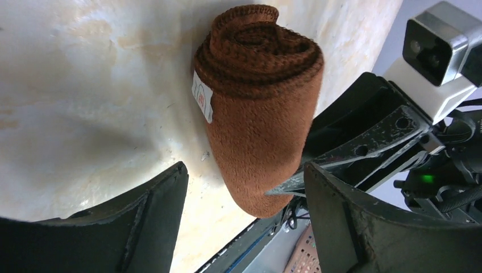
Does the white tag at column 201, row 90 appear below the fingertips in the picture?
no

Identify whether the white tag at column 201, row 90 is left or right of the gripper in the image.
left

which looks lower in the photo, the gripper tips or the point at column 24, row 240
the point at column 24, row 240

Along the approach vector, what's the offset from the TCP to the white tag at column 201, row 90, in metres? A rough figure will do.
0.02

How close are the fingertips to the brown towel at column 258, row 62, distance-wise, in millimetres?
65

